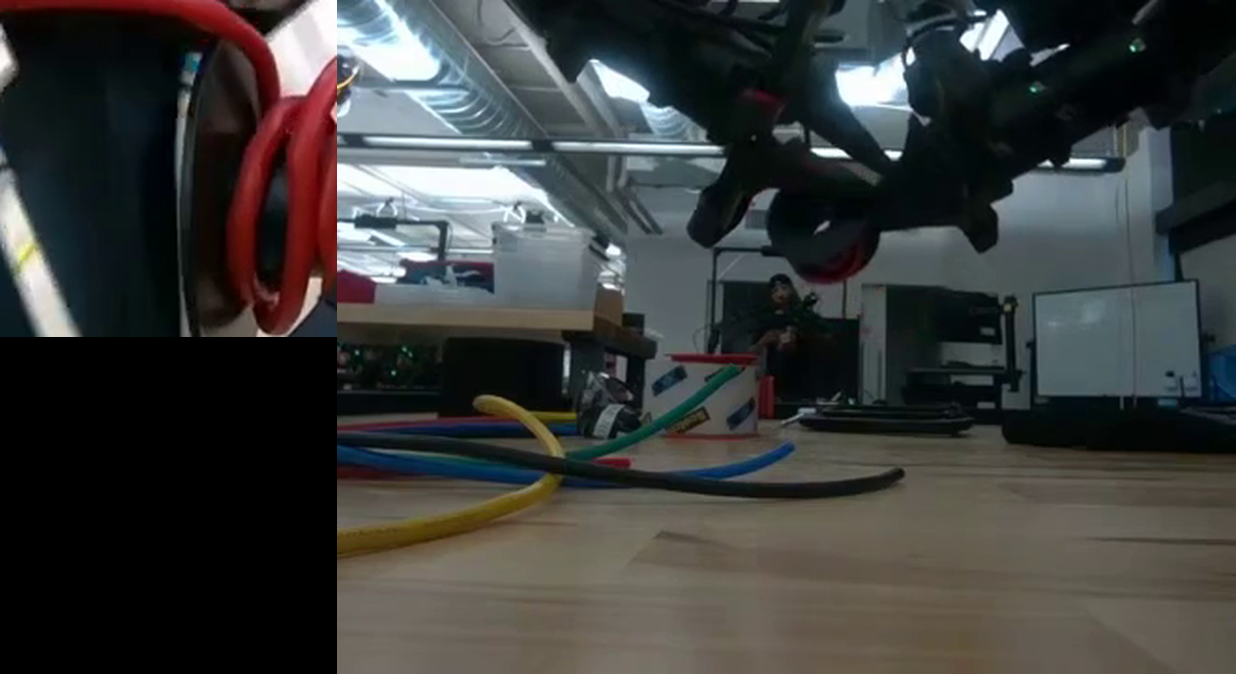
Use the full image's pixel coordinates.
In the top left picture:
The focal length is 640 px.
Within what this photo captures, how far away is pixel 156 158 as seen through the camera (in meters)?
0.105

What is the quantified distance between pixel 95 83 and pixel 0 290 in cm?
3.4

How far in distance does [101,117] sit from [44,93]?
0.017 m

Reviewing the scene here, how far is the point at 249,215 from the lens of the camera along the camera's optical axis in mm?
108

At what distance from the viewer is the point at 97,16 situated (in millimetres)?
104

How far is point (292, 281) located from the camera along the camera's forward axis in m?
0.107

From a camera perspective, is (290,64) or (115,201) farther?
(290,64)

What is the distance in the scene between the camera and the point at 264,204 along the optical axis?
4.32 inches

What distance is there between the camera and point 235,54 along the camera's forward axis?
120 mm

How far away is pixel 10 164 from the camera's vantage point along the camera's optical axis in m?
0.126

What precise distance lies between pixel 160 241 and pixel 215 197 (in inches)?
0.55

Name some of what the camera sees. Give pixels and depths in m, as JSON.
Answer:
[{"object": "red windings", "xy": [314, 184], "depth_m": 0.104}]

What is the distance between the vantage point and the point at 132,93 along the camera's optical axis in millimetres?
106

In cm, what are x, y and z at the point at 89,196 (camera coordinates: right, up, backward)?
(-1.1, -0.4, -10.6)

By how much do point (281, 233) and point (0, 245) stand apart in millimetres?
45

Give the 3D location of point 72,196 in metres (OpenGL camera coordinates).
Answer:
(-0.014, -0.004, -0.110)

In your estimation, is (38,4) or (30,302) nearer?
(38,4)
